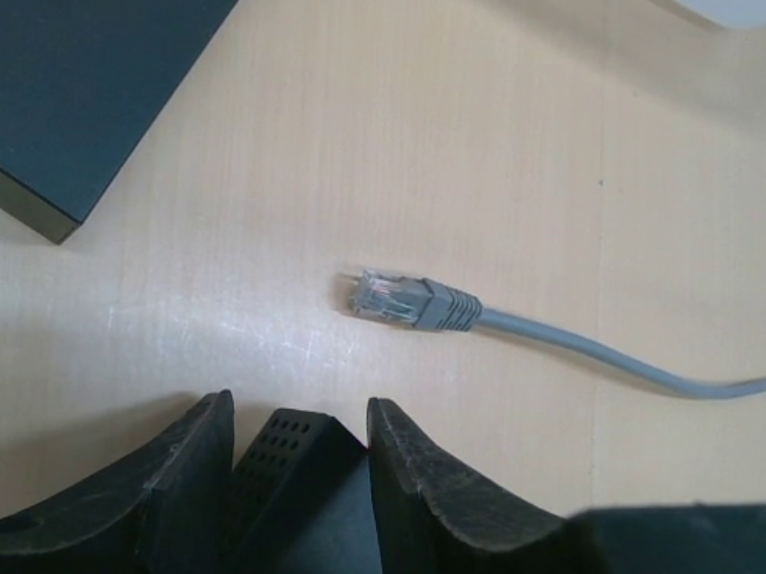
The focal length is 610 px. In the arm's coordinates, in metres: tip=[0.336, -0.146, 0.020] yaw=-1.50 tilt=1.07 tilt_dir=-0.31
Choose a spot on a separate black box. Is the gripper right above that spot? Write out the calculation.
Separate black box: pixel (25, 75)
Where the gripper would land: (301, 408)
Offset right in the picture ≈ -0.065 m
Offset up in the picture ≈ 0.061 m
Picture right, in the arm's axes = (cos(yaw), sin(yaw)) = (cos(-1.50), sin(-1.50)) = (0.071, -0.997)
Picture up, in the arm's axes = (-sin(yaw), cos(yaw)) = (0.997, 0.071)
Move = offset right * picture right + offset up * picture up = -0.065 * (0.071, -0.997) + 0.061 * (0.997, 0.071) = (0.056, 0.069) m
Target = tip + move = (0.336, -0.146) + (0.056, 0.069) = (0.392, -0.077) m
Distance to move = sqrt(0.056^2 + 0.069^2) = 0.089 m
Lined up (within 0.02 m)? 0.089 >= 0.02, so no
